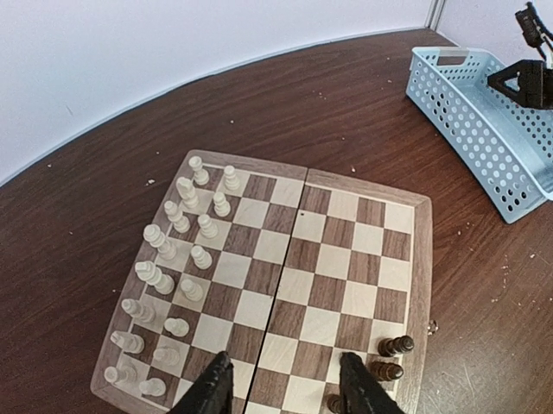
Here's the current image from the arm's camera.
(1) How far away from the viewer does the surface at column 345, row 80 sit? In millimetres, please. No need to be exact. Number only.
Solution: 442
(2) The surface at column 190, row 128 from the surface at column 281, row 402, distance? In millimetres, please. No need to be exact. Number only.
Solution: 352
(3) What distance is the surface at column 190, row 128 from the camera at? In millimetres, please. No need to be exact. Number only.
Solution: 383
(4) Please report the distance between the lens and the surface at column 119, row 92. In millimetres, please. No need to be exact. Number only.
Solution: 408
